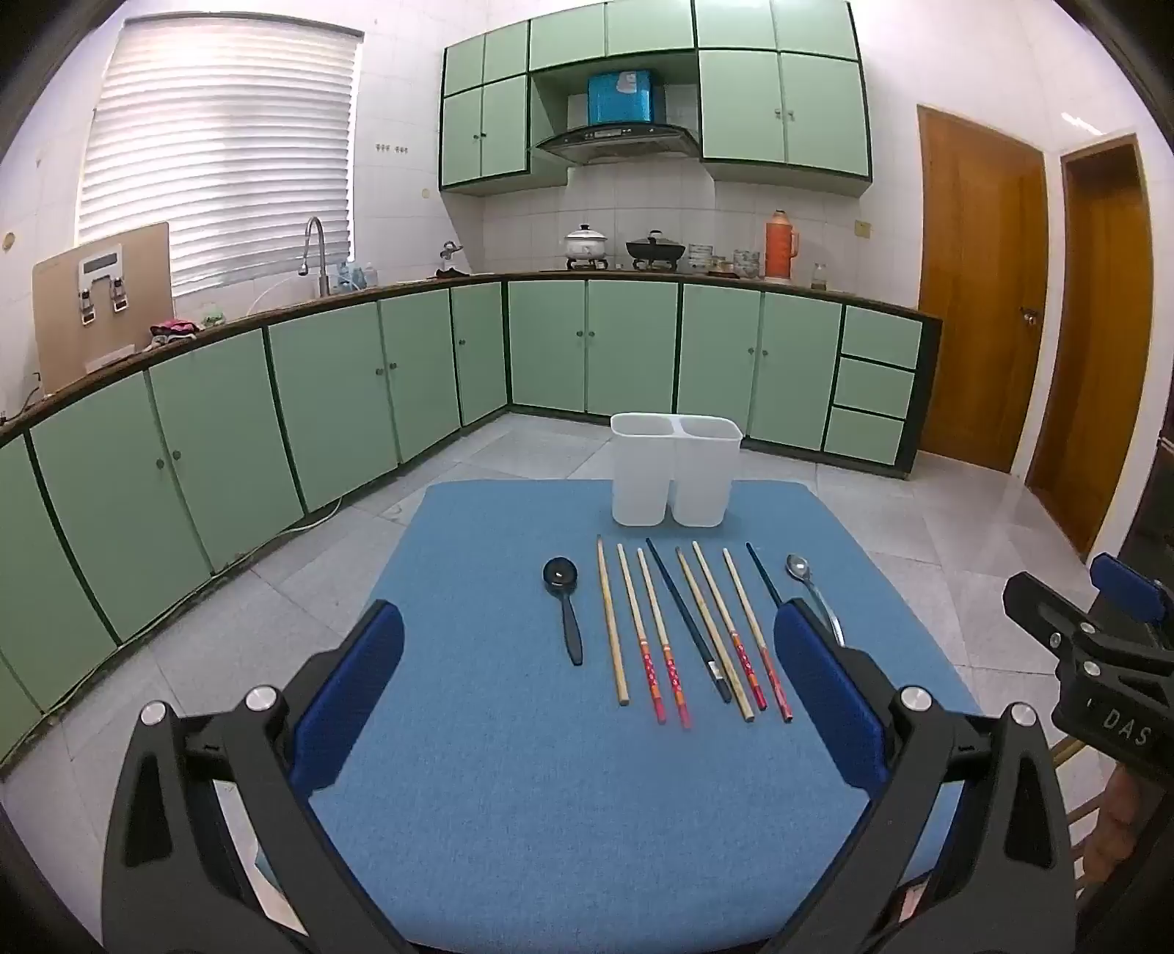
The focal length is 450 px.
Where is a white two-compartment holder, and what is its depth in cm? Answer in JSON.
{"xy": [676, 470], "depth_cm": 52.1}
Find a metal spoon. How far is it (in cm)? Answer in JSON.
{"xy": [808, 580], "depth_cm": 44.1}
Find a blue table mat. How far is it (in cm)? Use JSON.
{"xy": [514, 771], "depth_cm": 26.4}
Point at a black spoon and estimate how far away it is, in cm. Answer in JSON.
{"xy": [566, 602], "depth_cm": 42.3}
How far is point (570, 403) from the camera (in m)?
2.353
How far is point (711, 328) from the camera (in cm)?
187.7
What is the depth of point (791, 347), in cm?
176.0
